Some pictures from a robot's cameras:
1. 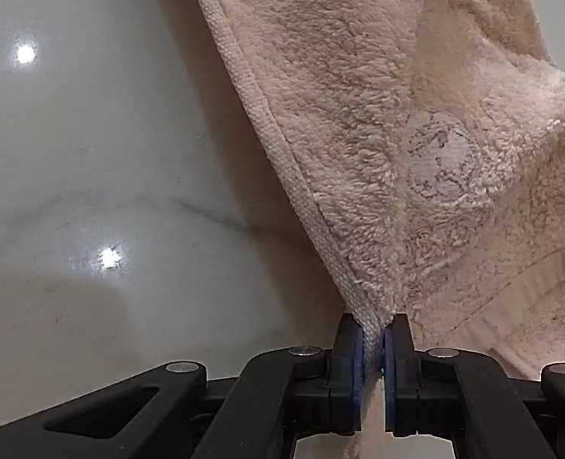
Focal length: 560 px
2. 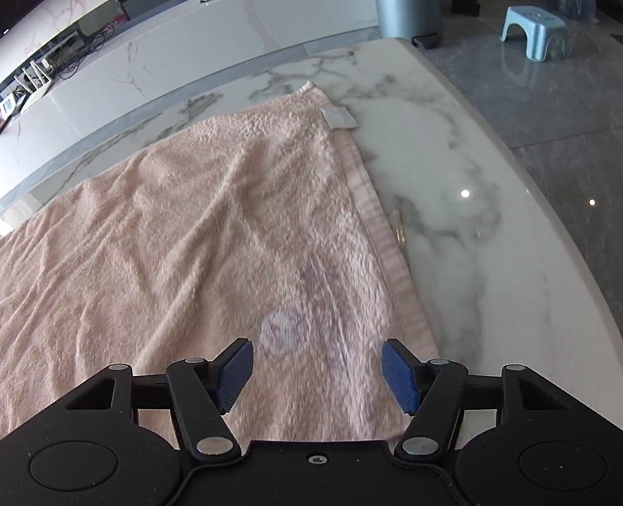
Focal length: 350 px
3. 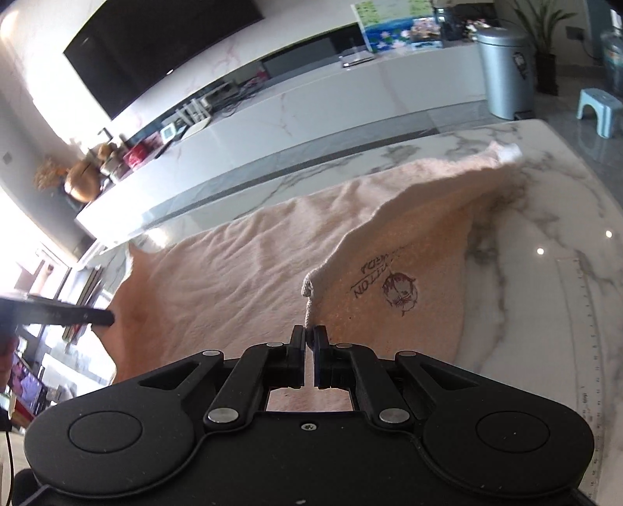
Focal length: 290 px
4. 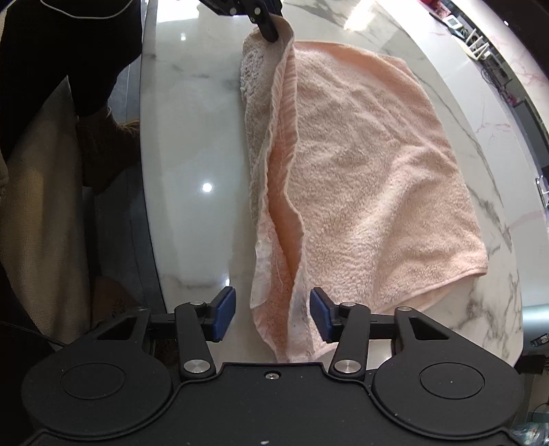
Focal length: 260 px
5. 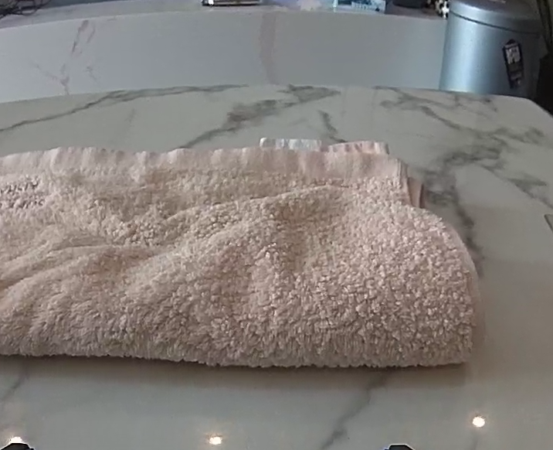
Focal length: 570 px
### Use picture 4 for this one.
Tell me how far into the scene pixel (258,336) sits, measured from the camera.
169mm

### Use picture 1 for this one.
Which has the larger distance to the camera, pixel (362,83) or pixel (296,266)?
pixel (296,266)

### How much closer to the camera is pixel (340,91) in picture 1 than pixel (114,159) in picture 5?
204mm

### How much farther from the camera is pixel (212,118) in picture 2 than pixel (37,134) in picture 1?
176mm

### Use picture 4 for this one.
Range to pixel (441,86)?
352mm

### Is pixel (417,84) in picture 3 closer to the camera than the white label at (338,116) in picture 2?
no

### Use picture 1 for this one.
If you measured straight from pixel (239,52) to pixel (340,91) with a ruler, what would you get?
29mm

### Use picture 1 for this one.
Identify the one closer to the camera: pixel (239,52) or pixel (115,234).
pixel (239,52)

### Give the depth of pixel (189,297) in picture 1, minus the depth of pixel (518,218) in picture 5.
-198mm

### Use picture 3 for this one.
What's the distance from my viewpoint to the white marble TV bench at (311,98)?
1201mm

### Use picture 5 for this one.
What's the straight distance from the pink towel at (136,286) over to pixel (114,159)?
144mm

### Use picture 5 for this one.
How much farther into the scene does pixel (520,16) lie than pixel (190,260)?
997mm

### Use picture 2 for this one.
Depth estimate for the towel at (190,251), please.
243mm

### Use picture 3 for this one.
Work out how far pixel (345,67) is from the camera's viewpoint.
1117mm

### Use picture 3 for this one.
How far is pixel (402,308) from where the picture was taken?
176mm

